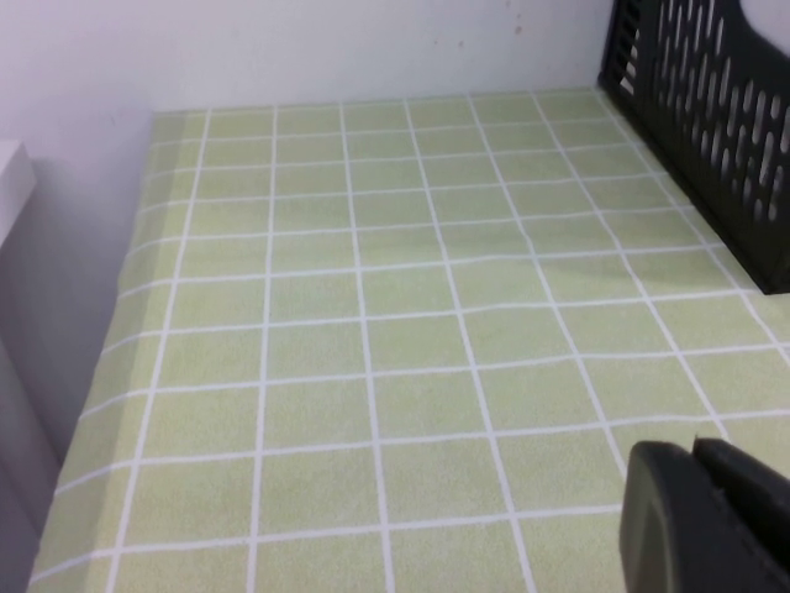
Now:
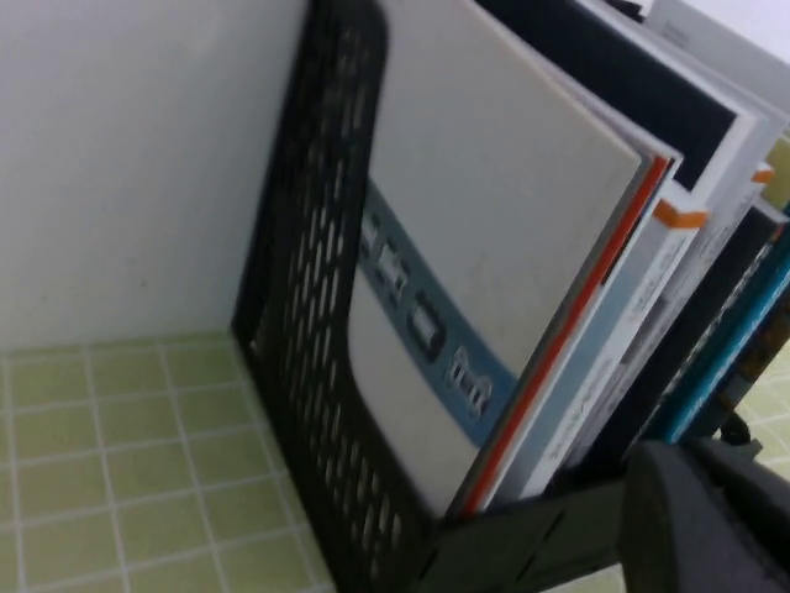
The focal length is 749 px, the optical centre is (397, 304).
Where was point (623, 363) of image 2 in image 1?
out of view
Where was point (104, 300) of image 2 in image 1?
[485, 43]
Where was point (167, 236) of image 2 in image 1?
out of view
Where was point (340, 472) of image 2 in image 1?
[730, 131]
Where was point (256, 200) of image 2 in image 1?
out of view
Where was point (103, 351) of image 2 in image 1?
[483, 98]
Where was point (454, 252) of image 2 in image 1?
out of view
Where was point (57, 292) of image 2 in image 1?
[447, 32]
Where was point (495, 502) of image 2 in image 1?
out of view
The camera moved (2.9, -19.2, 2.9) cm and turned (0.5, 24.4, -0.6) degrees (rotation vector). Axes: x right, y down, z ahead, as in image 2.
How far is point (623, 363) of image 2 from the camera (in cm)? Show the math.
Same point in image 1: out of view, so can't triangulate
Depth by eye ≈ 40.7 cm
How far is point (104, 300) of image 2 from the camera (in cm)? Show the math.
Same point in image 1: (485, 43)
Lens distortion: small
Without the rotation = (485, 43) rotated by (-0.5, -24.4, 0.6) degrees = (161, 39)
Parallax in y = 39 - 300 = -261 px
Pixels from centre = 39 - 304 = -265 px
Depth = (focal length * move down - pixels from centre * move ahead) / parallax = (749 * (-19.2) - (-265) * 2.9) / (-261) = (-14380.8 - (-768.5)) / (-261) = -13612.3 / (-261) = 52.2 cm
